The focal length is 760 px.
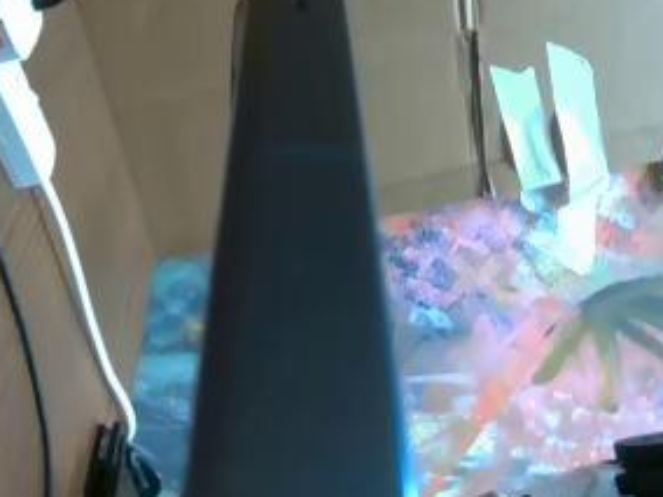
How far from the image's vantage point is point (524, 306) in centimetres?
113.2

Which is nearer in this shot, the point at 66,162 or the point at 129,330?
the point at 66,162

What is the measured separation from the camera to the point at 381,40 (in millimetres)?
912

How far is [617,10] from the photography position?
93.6 centimetres

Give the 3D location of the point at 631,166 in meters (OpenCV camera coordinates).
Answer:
(0.385, -0.106, 1.040)

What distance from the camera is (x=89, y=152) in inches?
30.12

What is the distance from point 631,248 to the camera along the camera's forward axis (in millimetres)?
1104

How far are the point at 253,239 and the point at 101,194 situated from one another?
2.442 ft

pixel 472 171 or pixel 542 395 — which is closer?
pixel 472 171

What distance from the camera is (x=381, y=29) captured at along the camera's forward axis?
906mm

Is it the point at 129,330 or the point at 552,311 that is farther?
the point at 552,311

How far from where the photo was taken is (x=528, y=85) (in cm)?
96.5

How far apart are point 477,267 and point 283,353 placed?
3.431ft

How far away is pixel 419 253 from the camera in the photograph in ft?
3.488

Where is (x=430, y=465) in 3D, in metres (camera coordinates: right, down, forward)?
(0.159, 0.357, 1.270)

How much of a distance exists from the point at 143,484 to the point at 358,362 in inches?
24.04

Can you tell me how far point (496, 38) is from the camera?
0.932 metres

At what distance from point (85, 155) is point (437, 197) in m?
0.470

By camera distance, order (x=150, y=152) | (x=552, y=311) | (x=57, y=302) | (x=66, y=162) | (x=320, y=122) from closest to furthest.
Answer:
(x=320, y=122)
(x=57, y=302)
(x=66, y=162)
(x=150, y=152)
(x=552, y=311)

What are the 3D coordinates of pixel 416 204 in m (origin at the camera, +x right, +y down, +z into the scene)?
(0.108, -0.058, 1.014)

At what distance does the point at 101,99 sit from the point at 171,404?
0.488 meters

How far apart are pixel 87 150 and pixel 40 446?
0.358m

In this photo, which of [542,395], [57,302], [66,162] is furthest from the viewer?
[542,395]
